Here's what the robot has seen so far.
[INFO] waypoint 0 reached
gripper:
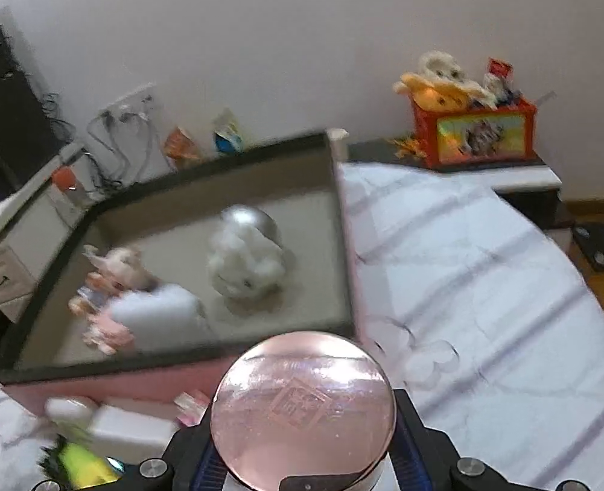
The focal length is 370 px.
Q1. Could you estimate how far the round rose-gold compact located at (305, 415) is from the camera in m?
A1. 0.081

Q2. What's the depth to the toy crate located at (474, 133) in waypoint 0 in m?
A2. 0.877

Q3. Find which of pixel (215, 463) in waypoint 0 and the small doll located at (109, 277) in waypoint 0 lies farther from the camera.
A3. small doll located at (109, 277) in waypoint 0

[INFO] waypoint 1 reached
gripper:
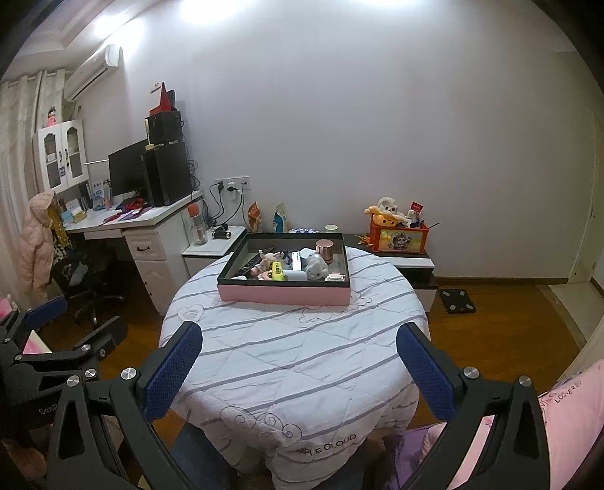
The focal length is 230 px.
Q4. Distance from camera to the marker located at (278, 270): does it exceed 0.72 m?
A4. no

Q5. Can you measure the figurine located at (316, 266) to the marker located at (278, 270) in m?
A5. 0.086

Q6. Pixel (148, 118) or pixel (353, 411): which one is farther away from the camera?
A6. pixel (148, 118)

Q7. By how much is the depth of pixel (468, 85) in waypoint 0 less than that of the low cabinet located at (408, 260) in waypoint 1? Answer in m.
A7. 0.389

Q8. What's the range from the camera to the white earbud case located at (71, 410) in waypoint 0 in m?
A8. 0.186

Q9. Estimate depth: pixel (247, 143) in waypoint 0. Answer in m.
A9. 1.206

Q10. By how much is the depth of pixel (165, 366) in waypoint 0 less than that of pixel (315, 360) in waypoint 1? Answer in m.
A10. 0.179

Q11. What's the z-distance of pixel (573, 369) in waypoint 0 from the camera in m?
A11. 0.156

